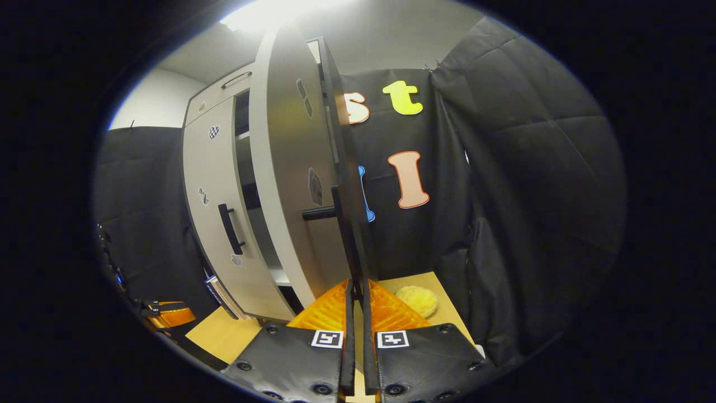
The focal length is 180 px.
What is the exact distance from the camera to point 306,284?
110 millimetres

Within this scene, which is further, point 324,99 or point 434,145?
point 434,145

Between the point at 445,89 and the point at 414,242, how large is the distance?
96.6 centimetres

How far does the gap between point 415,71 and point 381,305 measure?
127.1 centimetres

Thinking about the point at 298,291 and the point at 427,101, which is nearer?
the point at 298,291

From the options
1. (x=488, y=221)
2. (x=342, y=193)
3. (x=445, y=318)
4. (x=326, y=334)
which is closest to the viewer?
(x=326, y=334)

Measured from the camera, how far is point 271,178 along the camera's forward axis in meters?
0.096

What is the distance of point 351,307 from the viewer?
0.311ft

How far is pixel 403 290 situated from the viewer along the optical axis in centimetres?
61.9

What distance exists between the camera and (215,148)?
11.65 inches

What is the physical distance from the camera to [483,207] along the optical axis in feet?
2.478

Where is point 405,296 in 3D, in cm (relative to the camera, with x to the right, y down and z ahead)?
(16.8, 36.8, 56.1)

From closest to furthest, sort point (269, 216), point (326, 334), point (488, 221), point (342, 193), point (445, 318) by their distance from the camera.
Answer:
1. point (326, 334)
2. point (269, 216)
3. point (342, 193)
4. point (445, 318)
5. point (488, 221)

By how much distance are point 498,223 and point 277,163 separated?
0.885 meters

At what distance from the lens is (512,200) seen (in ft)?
1.732

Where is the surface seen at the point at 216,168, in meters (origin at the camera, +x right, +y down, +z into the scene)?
(-0.319, -0.094, 0.307)

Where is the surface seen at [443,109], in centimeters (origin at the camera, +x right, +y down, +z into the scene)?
(47.0, -60.6, 80.3)

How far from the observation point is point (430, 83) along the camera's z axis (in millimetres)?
800

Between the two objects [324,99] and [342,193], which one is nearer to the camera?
[342,193]

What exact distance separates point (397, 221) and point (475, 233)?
0.427m

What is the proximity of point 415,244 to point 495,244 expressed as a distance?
1.398 ft

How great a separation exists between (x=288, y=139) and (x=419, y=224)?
2.834ft

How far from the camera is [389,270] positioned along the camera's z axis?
917 mm
